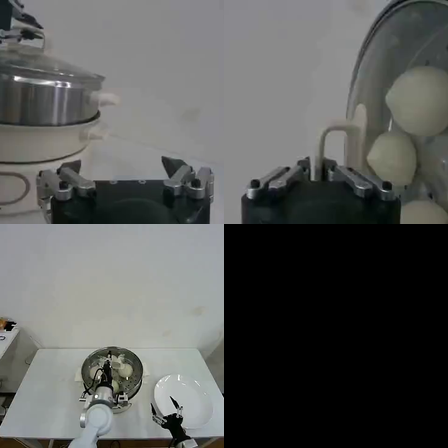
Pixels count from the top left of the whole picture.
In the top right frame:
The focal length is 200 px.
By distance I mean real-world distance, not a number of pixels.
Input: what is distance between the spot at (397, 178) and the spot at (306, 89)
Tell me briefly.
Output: Around 34.3 cm, point to point.
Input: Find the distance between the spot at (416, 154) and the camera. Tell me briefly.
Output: Maybe 26.0 cm.
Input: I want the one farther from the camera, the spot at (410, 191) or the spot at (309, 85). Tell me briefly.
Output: The spot at (309, 85), by depth.
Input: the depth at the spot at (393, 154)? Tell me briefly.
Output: I'd estimate 26.0 cm.
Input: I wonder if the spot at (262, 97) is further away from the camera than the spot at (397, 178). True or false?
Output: True.
